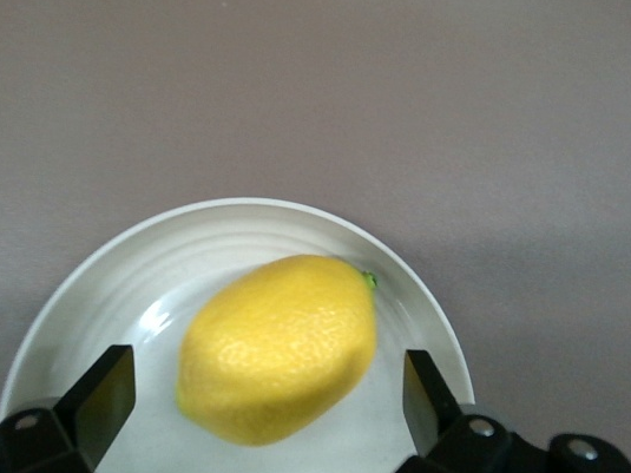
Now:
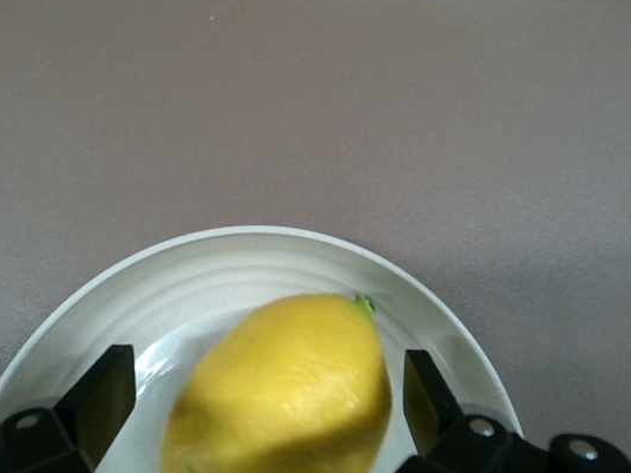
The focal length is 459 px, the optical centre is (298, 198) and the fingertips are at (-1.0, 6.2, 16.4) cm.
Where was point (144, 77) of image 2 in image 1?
[159, 57]
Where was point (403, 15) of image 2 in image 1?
[400, 10]
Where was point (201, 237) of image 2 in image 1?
[209, 206]
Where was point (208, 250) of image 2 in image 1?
[213, 217]
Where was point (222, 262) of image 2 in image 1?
[226, 227]
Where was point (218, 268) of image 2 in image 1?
[223, 232]
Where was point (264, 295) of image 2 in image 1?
[262, 256]
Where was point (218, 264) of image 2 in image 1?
[223, 229]
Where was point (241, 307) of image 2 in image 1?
[242, 265]
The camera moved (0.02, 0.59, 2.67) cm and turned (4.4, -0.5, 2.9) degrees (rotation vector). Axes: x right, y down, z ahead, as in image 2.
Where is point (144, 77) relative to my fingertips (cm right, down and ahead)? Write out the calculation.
In image 1: (159, 57)
Lens distortion: small
Corrected for the turn = (159, 57) rotated by (-4.4, 0.5, -2.9) degrees = (160, 102)
Disparity in y = 102 - 77 = 25 px
Pixels from centre = 102 - 198 = -96 px
Depth = (focal length × move down - pixels from centre × move ahead) / disparity = (459 × 0.59 - (-96) × 2.67) / 25 = (270.81 - (-256.32)) / 25 = 527.13 / 25 = 21.1 cm
Right of the camera = (x - centre x) × depth / focal length = (144 - 298) × 21.1 / 459 = -7.1 cm
Down from the camera = (y - centre y) × depth / focal length = (77 - 198) × 21.1 / 459 = -5.6 cm
Offset = (right, down, depth) - fingertips = (-7.1, -5.6, 21.1) - (-1.0, 6.2, 16.4) = (-6.1, -11.8, 4.7) cm
Is that point where the fingertips would close? no
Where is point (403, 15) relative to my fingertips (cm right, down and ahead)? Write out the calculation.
In image 1: (400, 10)
Lens distortion: small
Corrected for the turn = (400, 10) rotated by (-4.4, 0.5, -2.9) degrees = (393, 45)
Disparity in y = 45 - 15 = 30 px
Pixels from centre = 45 - 198 = -153 px
Depth = (focal length × move down - pixels from centre × move ahead) / disparity = (459 × 0.59 - (-153) × 2.67) / 30 = (270.81 - (-408.51)) / 30 = 679.32 / 30 = 22.6 cm
Right of the camera = (x - centre x) × depth / focal length = (403 - 298) × 22.6 / 459 = 5.2 cm
Down from the camera = (y - centre y) × depth / focal length = (15 - 198) × 22.6 / 459 = -9.0 cm
Offset = (right, down, depth) - fingertips = (5.2, -9.0, 22.6) - (-1.0, 6.2, 16.4) = (6.2, -15.2, 6.2) cm
Is that point where the fingertips would close? no
